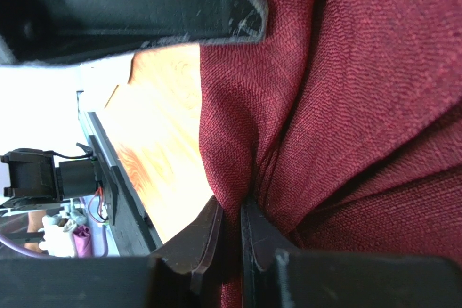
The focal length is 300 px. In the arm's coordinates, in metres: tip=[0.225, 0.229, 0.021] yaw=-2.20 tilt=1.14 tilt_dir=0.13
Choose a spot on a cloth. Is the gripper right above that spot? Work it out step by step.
Cloth: pixel (368, 117)
Where the gripper would land: (254, 197)
Offset right in the picture ≈ 0.063 m
Offset up in the picture ≈ 0.041 m
Picture right, in the arm's axes = (cos(yaw), sin(yaw)) = (cos(-2.20), sin(-2.20)) = (-0.589, -0.808)
Picture up, in the arm's axes = (-sin(yaw), cos(yaw)) = (0.808, -0.589)
Move = offset right × picture right + offset up × picture up = 0.063 × (-0.589, -0.808) + 0.041 × (0.808, -0.589) = (-0.004, -0.075) m
Target = tip + move = (0.225, 0.229) + (-0.004, -0.075) = (0.221, 0.154) m
Length of the move = √((-0.004)² + (-0.075)²) = 0.075 m
Lined up (within 0.02 m)? 0.075 ≥ 0.02, so no
